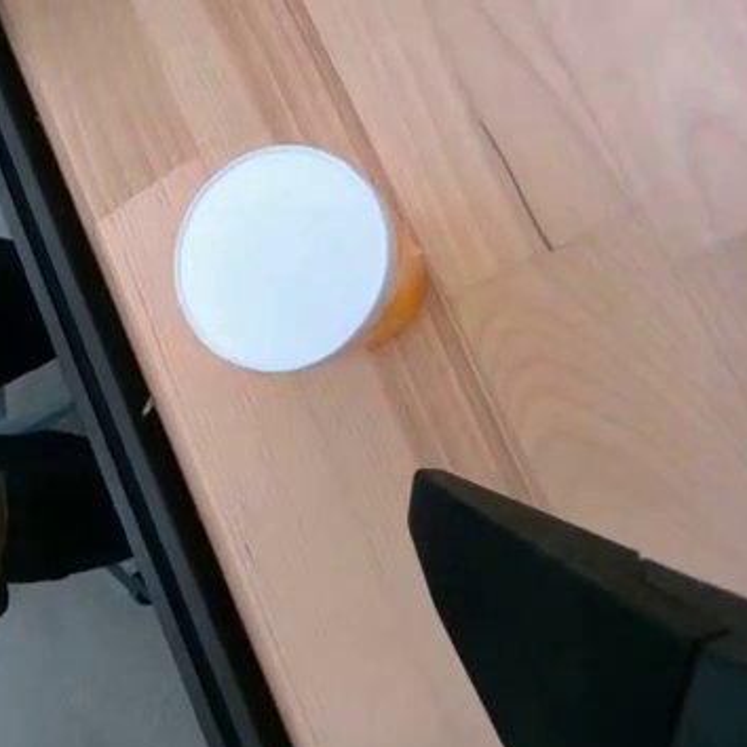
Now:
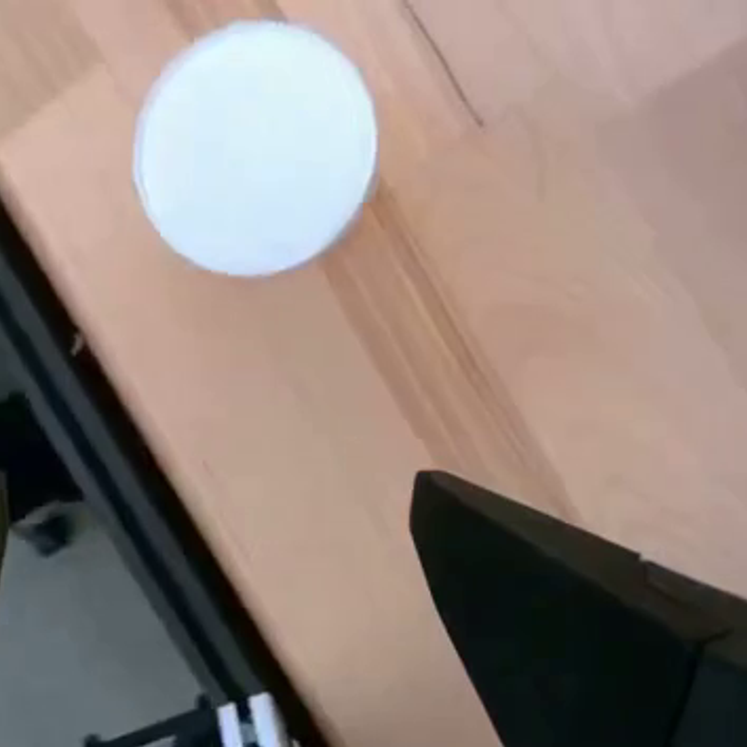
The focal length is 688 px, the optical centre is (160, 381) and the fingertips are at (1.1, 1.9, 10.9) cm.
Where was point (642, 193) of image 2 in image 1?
[719, 334]
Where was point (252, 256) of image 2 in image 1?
[270, 353]
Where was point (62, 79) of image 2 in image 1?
[161, 168]
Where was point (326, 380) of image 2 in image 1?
[367, 477]
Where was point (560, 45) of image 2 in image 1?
[641, 181]
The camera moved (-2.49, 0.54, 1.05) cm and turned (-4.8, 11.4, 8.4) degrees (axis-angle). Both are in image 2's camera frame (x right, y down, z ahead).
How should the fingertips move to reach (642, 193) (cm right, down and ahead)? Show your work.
In image 1: (719, 334)
Lens distortion: small
With the camera's turn undone = (719, 334) rotated by (4.8, -11.4, -8.4) degrees = (512, 222)
Disparity in x = 512 − 642 = -130 px
Pixels from centre = 512 − 160 = 352 px
Depth = (focal length × move right − pixels from centre × move ahead) / disparity = (688 × (-2.49) − 352 × 1.05) / (-130) = (-1713.12 − 369.6) / (-130) = -2082.72 / (-130) = 16.0 cm
Right of the camera ≈ 11.4 cm
Down from the camera ≈ -4.4 cm
From the fingertips = (right, down, depth) − fingertips = (11.4, -4.4, 16.0) − (1.1, 1.9, 10.9) = (10.3, -6.3, 5.1) cm
If I closed now, would that point be between the fingertips? no
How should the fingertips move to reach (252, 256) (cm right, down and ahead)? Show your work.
In image 1: (270, 353)
Lens distortion: small
With the camera's turn undone = (270, 353) rotated by (4.8, -11.4, -8.4) degrees = (123, 290)
Disparity in x = 123 − 252 = -129 px
Pixels from centre = 123 − 160 = -37 px
Depth = (focal length × move right − pixels from centre × move ahead) / disparity = (688 × (-2.49) − (-37) × 1.05) / (-129) = (-1713.12 − (-38.85)) / (-129) = -1674.27 / (-129) = 13.0 cm
Right of the camera = (x − centre x) × depth / focal length = (252 − 160) × 13.0 / 688 = 1.7 cm
Down from the camera = (y − centre y) × depth / focal length = (256 − 381) × 13.0 / 688 = -2.4 cm
From the fingertips = (right, down, depth) − fingertips = (1.7, -2.4, 13.0) − (1.1, 1.9, 10.9) = (0.6, -4.3, 2.1) cm
If I closed now, would that point be between the fingertips? no
